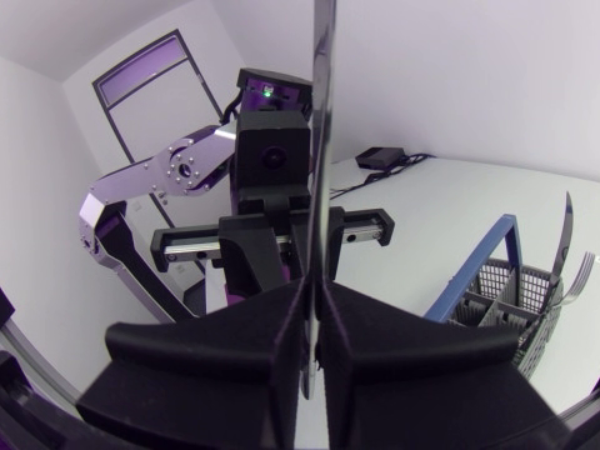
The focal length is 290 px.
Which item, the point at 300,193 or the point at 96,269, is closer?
the point at 300,193

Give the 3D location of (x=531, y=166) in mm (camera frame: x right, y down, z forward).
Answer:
(665, -159, 605)

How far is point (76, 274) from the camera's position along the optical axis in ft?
4.495

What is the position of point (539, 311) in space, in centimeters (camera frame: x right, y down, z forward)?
(30.8, 12.0, 26.0)

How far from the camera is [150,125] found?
96.12 inches

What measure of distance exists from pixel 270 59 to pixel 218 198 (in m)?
1.462

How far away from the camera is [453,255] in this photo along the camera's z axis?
54.1cm

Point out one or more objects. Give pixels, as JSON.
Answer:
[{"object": "fork", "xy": [584, 271]}]

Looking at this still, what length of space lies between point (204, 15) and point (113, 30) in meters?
0.998

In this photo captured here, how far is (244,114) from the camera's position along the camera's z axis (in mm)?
161

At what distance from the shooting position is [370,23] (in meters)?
0.837

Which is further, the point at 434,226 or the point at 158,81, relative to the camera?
the point at 158,81

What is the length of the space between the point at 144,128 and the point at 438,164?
8.734 ft

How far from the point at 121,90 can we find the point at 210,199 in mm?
1542

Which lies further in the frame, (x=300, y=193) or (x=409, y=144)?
(x=409, y=144)

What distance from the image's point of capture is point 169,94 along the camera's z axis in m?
2.415

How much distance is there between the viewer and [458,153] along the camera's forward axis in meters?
0.881

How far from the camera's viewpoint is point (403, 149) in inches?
43.67
